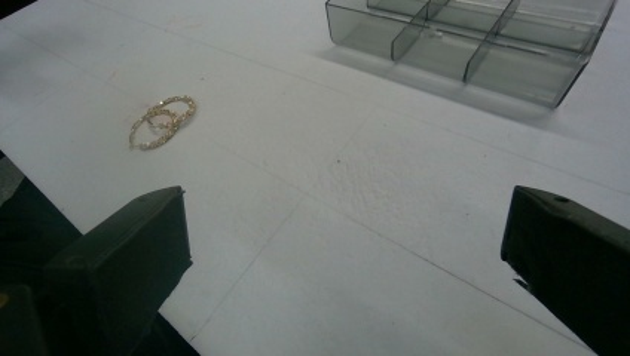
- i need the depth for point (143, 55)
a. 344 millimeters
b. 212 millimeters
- a.
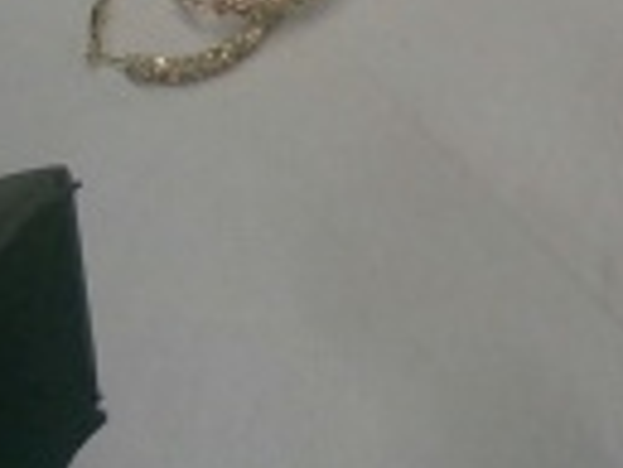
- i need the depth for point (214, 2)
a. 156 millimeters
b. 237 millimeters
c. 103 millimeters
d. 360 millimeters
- b.
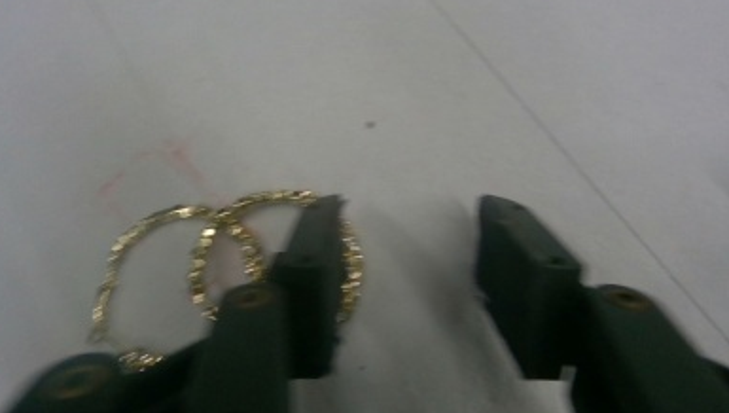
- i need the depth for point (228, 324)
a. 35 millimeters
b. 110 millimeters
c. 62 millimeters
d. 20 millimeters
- c.
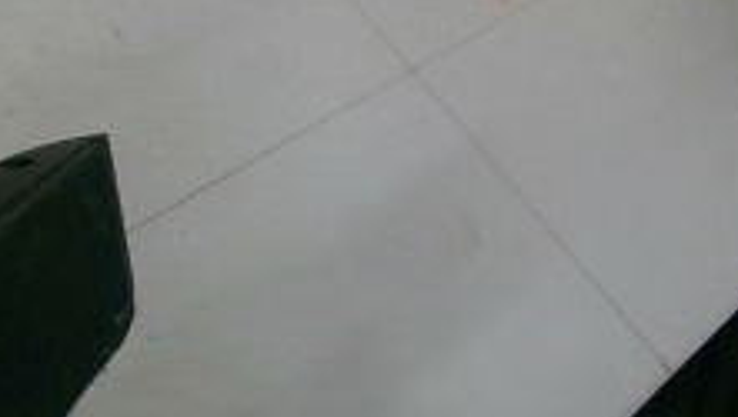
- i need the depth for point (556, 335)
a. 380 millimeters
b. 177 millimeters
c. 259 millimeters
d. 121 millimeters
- b.
